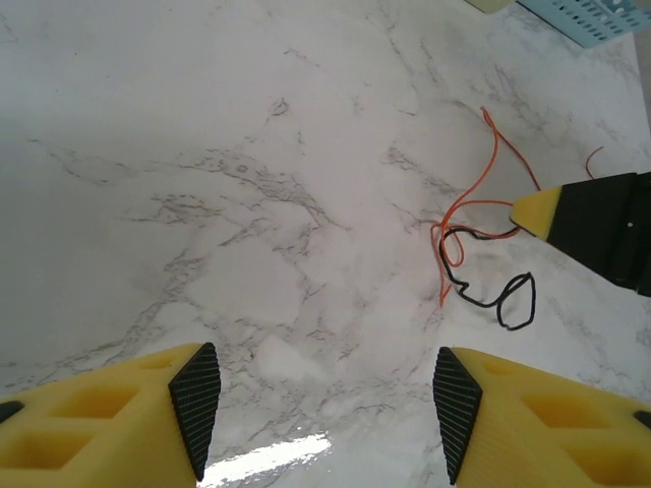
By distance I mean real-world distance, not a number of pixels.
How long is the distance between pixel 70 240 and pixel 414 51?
0.260 metres

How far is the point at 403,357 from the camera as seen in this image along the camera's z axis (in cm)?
24.4

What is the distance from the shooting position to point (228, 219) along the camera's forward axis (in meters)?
0.192

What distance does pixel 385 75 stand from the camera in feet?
0.889

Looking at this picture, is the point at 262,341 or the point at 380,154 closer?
the point at 262,341

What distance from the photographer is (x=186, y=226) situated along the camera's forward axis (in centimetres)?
18.0

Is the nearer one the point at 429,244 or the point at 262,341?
the point at 262,341

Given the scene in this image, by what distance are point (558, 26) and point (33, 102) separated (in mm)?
508

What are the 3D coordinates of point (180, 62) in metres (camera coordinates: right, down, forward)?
(-0.069, -0.087, 0.189)

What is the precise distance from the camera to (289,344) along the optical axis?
7.92 inches

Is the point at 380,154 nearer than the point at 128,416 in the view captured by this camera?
No

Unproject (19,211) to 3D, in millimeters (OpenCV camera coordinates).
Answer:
(-113, -12, 146)

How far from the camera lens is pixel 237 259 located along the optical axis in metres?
0.192

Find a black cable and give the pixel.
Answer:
[499, 317]

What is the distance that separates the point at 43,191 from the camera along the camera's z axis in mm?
151

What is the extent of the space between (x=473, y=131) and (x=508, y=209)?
73 mm

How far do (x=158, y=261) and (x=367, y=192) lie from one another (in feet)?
0.429

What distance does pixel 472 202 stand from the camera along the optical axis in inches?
12.11
